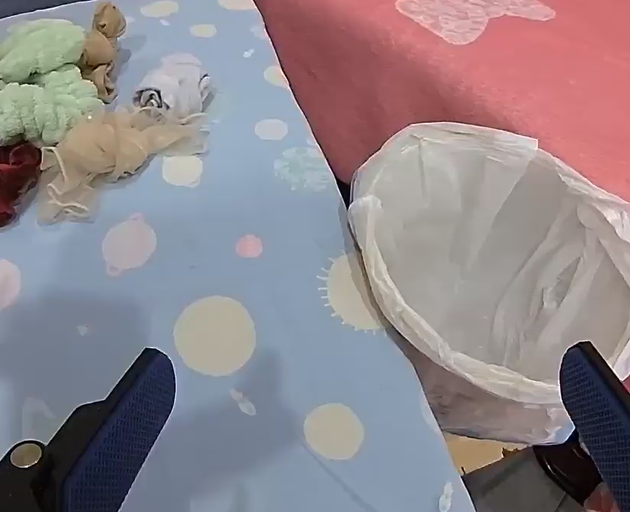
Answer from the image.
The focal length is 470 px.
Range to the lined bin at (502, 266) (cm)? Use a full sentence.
The distance between the lens and the lined bin at (502, 266) is 48.1 centimeters.
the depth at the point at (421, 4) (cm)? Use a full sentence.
The distance between the lens and the point at (421, 4) is 50.4 centimeters.
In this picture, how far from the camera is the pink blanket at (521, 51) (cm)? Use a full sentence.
The pink blanket at (521, 51) sits 47.8 centimeters from the camera.
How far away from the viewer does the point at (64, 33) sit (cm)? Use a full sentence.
The range from the camera to the point at (64, 33) is 33.2 centimeters.
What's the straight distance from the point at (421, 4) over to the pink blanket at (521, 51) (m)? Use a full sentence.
The distance from the point at (421, 4) to the pink blanket at (521, 51) is 0.133 meters.
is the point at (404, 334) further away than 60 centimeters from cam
no
